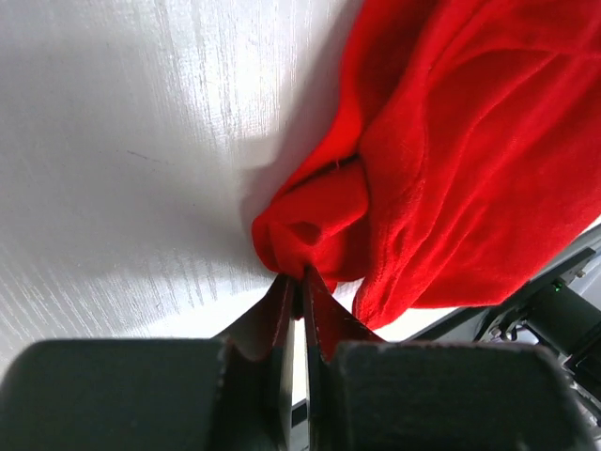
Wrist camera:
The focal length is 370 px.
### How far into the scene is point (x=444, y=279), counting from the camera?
approximately 19cm

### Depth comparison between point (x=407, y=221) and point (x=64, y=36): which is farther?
point (x=407, y=221)

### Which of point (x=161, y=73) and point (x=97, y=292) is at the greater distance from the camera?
point (x=97, y=292)

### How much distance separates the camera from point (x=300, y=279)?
approximately 14cm

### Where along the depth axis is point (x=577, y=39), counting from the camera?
approximately 12cm

